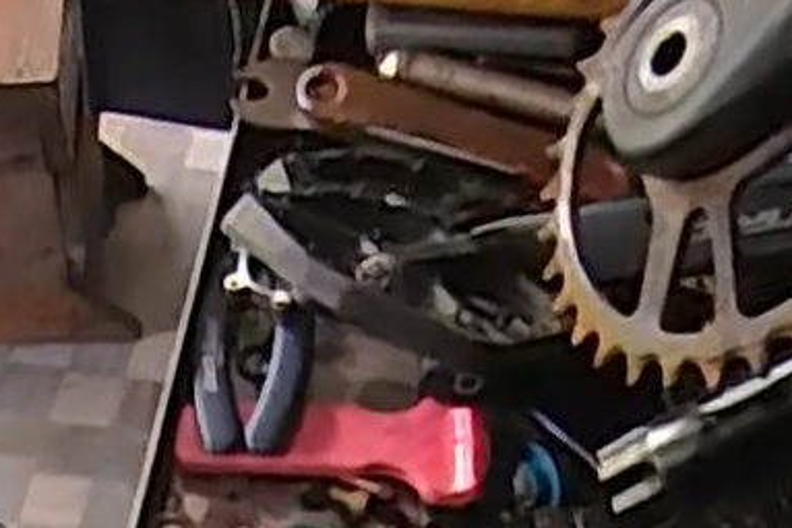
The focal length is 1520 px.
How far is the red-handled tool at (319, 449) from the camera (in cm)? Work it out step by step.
Edges: (178, 420), (490, 458)
Real size across the view ≈ 12.1 cm
Size in pixels = √((490 - 178)² + (458 - 420)²) = 314 px
Depth = focal length × real size / size in pixels = 1520 × 12.1 / 314 = 58.6 cm
